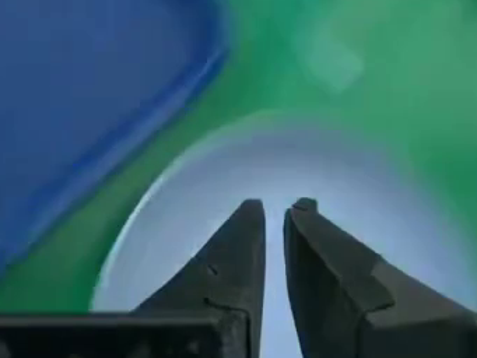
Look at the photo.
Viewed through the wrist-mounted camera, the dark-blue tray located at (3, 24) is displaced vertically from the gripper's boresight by 3 cm up.
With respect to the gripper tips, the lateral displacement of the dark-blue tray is 14 cm to the left.
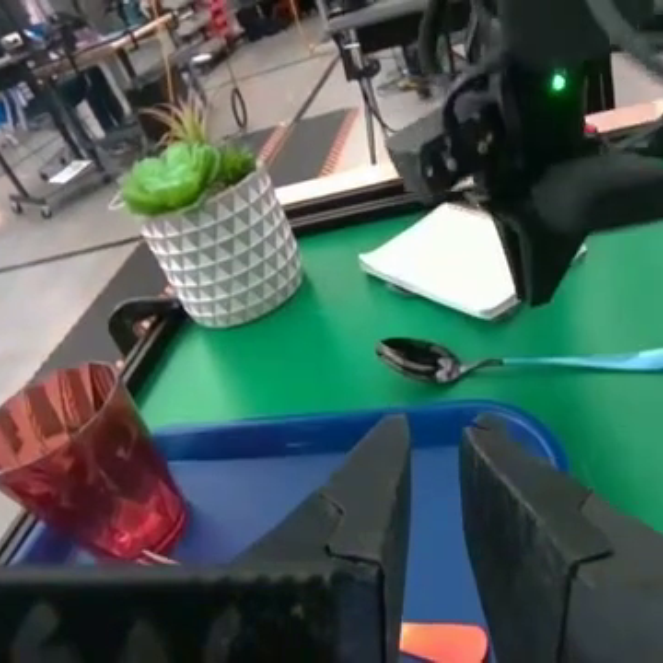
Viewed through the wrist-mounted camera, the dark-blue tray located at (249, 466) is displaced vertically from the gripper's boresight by 19 cm down.
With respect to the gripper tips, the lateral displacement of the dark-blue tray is 11 cm to the left.
